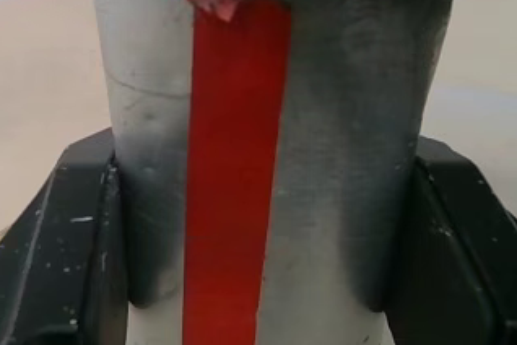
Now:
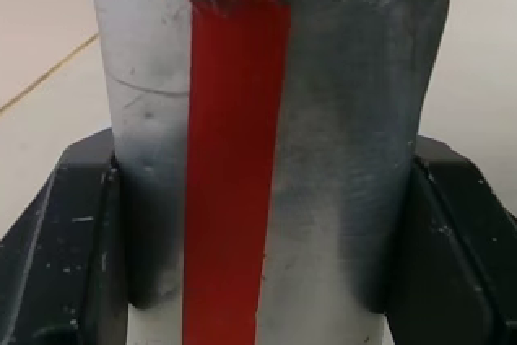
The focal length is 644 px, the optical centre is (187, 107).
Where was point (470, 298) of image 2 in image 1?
on the gripper
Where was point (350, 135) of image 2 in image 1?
on the gripper
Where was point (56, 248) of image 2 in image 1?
on the gripper
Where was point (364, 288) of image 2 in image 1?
on the gripper
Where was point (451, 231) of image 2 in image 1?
on the gripper
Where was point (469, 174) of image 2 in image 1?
on the gripper
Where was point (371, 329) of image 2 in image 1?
on the gripper
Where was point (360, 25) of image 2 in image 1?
on the gripper
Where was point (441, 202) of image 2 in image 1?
on the gripper
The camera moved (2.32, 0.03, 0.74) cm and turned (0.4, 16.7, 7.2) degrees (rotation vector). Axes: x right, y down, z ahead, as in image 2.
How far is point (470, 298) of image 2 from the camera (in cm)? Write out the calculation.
Same point in image 1: it moves with the camera, so can't triangulate
Depth by eye ~ 6.3 cm
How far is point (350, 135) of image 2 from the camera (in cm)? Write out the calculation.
Same point in image 1: it moves with the camera, so can't triangulate
Depth by eye ~ 6.7 cm
